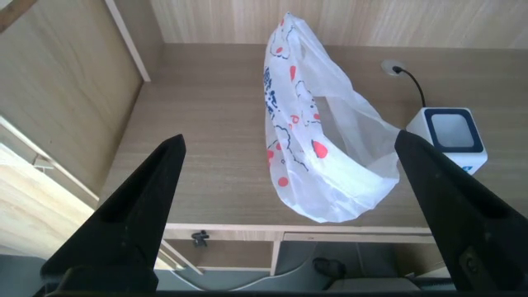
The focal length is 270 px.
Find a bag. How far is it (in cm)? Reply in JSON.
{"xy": [332, 182], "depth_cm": 39.8}
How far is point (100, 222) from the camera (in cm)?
7.8
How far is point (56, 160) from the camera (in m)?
0.410
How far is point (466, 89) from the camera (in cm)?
62.5
